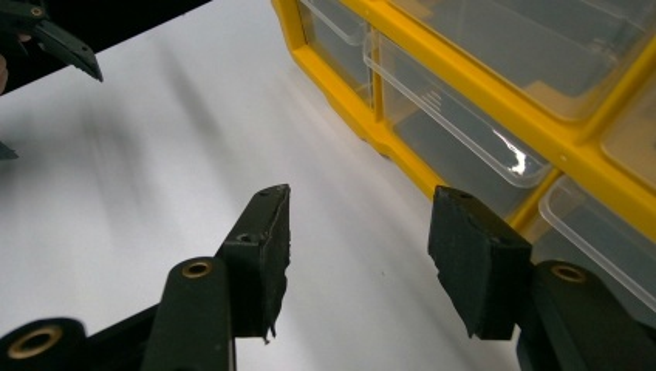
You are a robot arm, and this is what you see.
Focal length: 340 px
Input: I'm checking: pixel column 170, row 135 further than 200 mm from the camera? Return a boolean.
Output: true
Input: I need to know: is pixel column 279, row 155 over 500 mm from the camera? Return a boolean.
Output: false
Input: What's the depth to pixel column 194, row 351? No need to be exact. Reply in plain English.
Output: Looking through the camera, pixel column 194, row 351 is about 49 mm away.
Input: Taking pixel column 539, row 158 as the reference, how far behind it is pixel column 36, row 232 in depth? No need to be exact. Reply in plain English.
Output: The distance from the camera to pixel column 36, row 232 minus the distance to pixel column 539, row 158 comes out to 155 mm.
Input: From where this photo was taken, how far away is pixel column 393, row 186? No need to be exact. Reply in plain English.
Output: The estimated depth of pixel column 393, row 186 from the camera is 251 mm.
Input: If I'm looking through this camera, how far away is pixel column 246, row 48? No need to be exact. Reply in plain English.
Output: Along the camera's viewing axis, pixel column 246, row 48 is 365 mm out.
